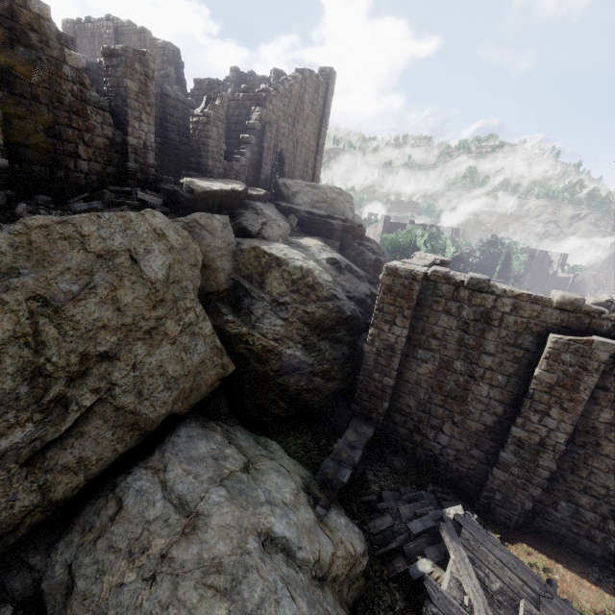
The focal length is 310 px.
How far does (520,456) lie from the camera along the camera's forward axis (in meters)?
9.53

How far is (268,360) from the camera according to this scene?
11406 millimetres

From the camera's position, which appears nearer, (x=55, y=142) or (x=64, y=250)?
(x=64, y=250)

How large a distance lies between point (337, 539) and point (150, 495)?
4528 millimetres

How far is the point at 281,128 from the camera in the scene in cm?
2264

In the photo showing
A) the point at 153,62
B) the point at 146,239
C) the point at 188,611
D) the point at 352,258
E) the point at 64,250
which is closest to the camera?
the point at 188,611

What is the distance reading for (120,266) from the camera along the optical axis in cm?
848

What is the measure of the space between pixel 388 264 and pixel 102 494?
10167mm

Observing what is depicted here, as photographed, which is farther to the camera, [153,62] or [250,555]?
[153,62]

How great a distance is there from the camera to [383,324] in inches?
428

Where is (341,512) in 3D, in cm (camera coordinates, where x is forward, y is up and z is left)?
(823, -549, -91)

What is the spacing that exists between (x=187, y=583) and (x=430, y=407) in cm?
868

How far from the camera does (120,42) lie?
2392 centimetres

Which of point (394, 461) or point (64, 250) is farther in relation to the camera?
point (394, 461)

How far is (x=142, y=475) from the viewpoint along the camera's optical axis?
762 centimetres

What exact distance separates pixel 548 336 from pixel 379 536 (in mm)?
7466

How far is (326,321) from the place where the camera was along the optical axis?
12039mm

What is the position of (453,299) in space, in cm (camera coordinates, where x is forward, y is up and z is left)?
(992, 26, -470)

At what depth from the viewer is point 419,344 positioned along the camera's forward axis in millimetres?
10750

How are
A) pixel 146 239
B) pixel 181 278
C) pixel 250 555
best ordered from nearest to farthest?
pixel 250 555
pixel 146 239
pixel 181 278

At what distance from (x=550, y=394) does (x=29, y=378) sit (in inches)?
520

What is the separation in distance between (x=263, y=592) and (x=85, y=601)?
3.32 metres

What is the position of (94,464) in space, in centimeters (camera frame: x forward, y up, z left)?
(726, -371, 502)
